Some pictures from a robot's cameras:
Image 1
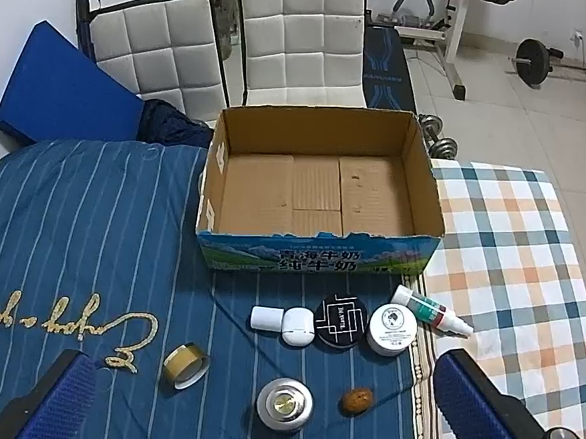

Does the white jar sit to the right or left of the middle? Right
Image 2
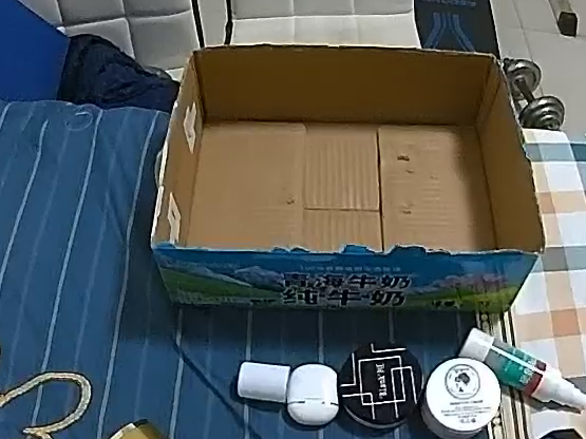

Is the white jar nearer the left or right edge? Right
